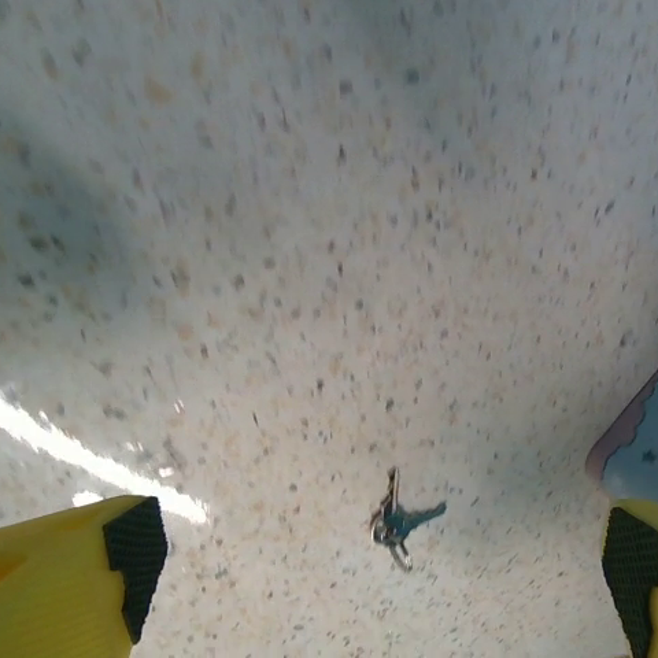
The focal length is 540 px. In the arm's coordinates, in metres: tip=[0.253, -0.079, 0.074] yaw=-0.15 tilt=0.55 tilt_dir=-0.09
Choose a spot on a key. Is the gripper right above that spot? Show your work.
Key: pixel (396, 521)
Where the gripper would land: (253, 367)
Offset right in the image ≈ 0.046 m
Offset up in the image ≈ -0.078 m
Image right, in the arm's axes = (cos(yaw), sin(yaw)) = (cos(-0.15), sin(-0.15)) = (0.989, -0.149)
Image up, in the arm's axes = (-sin(yaw), cos(yaw)) = (0.149, 0.989)
Move = offset right × image right + offset up × image up = 0.046 × (0.989, -0.149) + (-0.078) × (0.149, 0.989) = (0.034, -0.084) m
Target = tip + move = (0.253, -0.079) + (0.034, -0.084) = (0.287, -0.163) m
Length of the move = √(0.034² + (-0.084)²) = 0.091 m
Lined up (within 0.02 m)? 0.091 ≥ 0.02, so no
